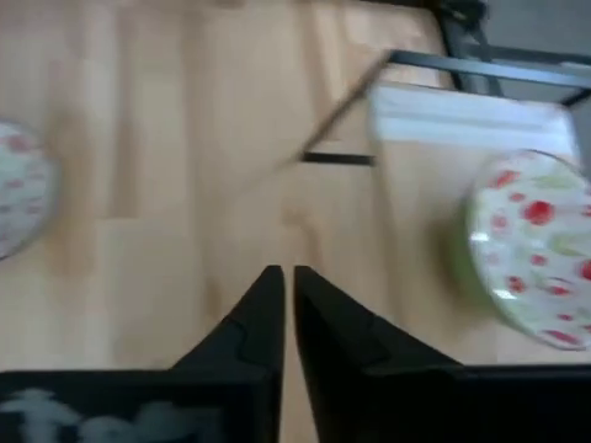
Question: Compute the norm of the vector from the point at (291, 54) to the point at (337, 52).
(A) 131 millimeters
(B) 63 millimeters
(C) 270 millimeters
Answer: B

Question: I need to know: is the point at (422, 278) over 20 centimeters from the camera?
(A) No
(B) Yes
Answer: B

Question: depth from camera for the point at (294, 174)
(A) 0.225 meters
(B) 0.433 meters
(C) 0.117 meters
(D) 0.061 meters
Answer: B

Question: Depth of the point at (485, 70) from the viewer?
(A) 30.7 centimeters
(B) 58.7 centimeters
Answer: A

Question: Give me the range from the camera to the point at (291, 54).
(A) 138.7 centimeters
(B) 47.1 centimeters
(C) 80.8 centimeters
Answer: B

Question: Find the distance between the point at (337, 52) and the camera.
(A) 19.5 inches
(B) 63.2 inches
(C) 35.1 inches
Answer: A

